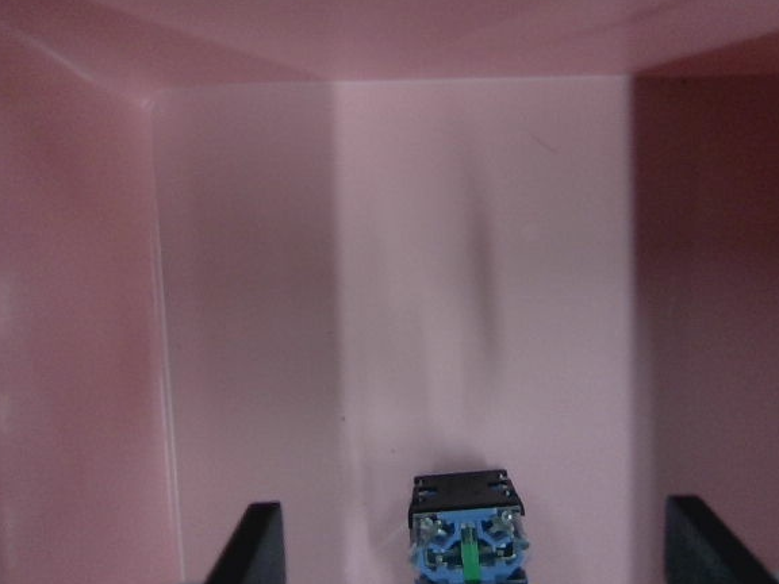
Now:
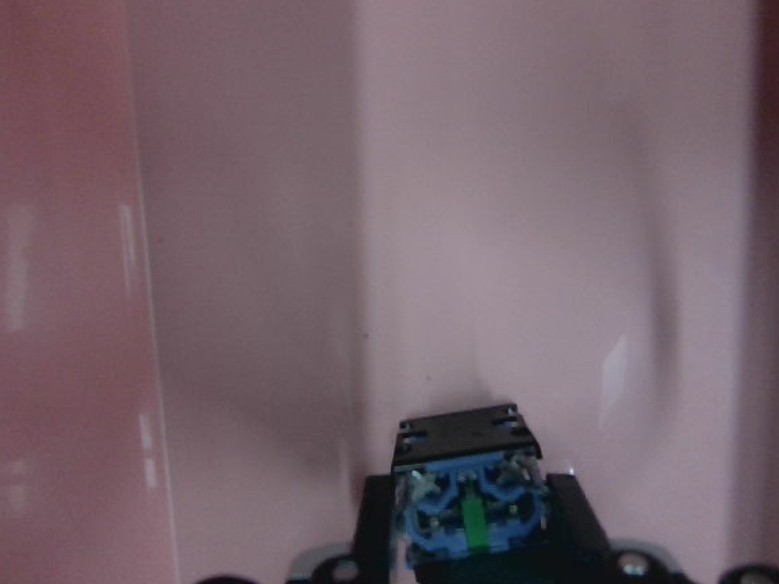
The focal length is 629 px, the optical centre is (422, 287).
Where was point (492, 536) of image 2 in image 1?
[483, 572]
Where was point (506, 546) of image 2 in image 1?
[493, 581]
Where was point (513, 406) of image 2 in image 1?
[503, 472]
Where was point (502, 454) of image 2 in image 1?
[495, 510]
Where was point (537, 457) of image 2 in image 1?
[521, 514]
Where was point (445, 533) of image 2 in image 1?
[447, 568]
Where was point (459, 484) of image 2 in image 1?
[461, 531]
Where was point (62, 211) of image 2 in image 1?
[144, 326]
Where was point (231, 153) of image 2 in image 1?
[277, 277]
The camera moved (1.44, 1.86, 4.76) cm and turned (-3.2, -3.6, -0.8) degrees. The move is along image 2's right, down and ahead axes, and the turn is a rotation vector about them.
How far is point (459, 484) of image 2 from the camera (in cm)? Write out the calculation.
Match in image 1: (461, 531)
Lens distortion: small
Corrected for the turn = (461, 531) rotated by (3.2, 3.6, 0.8) degrees = (497, 493)
Parallax in x = 497 − 459 = 38 px
Pixels from centre = 497 − 422 = 75 px
Depth = (focal length × move right − pixels from centre × move ahead) / parallax = (629 × 1.44 − 75 × 4.76) / 38 = (905.76 − 357) / 38 = 548.76 / 38 = 14.4 cm
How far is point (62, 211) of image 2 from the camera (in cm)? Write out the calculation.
Match in image 1: (144, 326)
Lens distortion: small
Corrected for the turn = (144, 326) rotated by (3.2, 3.6, 0.8) degrees = (190, 287)
Parallax in x = 190 − 62 = 128 px
Pixels from centre = 190 − 422 = -232 px
Depth = (focal length × move right − pixels from centre × move ahead) / parallax = (629 × 1.44 − (-232) × 4.76) / 128 = (905.76 − (-1104.32)) / 128 = 2010.08 / 128 = 15.7 cm
